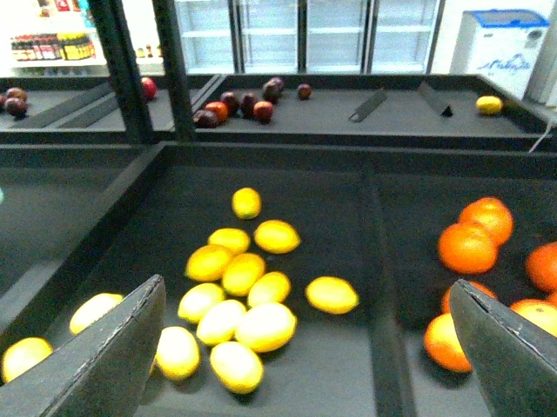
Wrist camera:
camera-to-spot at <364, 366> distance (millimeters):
492
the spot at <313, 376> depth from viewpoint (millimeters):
481
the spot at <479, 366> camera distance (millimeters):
88
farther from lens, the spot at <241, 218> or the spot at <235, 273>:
spot at <241, 218>
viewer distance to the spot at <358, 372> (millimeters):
485
